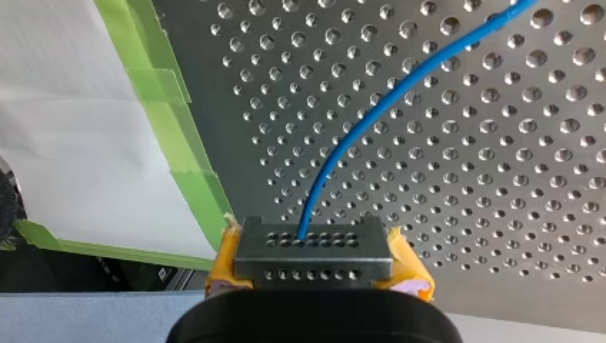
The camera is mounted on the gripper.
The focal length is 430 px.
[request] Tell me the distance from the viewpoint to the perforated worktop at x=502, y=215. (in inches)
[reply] approximately 11.4 in
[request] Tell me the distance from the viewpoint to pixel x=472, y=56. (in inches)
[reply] approximately 8.7 in
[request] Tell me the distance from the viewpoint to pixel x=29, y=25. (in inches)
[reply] approximately 12.1 in
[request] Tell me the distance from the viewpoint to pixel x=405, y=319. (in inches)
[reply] approximately 3.0 in
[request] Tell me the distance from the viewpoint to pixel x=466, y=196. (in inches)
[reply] approximately 11.2 in
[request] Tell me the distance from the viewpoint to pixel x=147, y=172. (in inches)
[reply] approximately 14.8 in
